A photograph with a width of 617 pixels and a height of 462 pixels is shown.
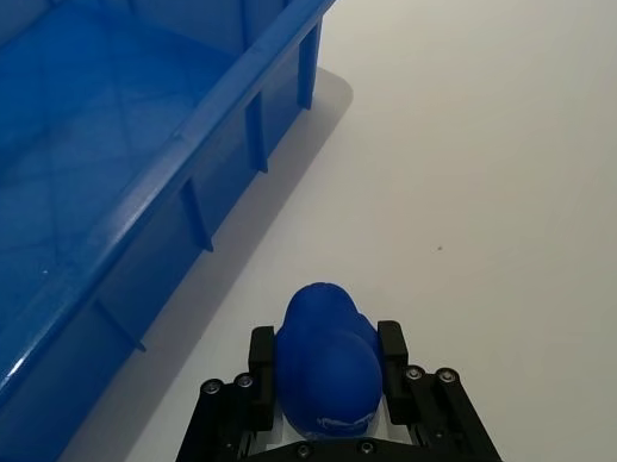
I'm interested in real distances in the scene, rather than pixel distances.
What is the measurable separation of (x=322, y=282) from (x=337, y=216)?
4.5cm

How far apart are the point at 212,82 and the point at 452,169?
0.133 meters

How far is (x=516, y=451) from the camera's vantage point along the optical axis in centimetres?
17.1

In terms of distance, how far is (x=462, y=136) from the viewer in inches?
9.77

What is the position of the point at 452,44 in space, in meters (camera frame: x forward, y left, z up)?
(0.286, -0.089, 0.115)

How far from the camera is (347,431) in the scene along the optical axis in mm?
152

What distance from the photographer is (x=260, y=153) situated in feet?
0.692

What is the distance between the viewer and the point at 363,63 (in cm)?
27.2

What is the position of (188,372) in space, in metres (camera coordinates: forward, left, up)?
(0.177, 0.045, -0.053)

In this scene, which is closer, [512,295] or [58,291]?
[58,291]

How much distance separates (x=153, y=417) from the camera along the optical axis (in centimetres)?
16.8

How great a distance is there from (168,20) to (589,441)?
28.3cm

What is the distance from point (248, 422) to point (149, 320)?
6.3 cm

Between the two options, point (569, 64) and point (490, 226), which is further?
point (569, 64)

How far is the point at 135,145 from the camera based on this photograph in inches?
8.83

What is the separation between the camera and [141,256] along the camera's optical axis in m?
0.149

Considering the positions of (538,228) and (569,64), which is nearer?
(538,228)
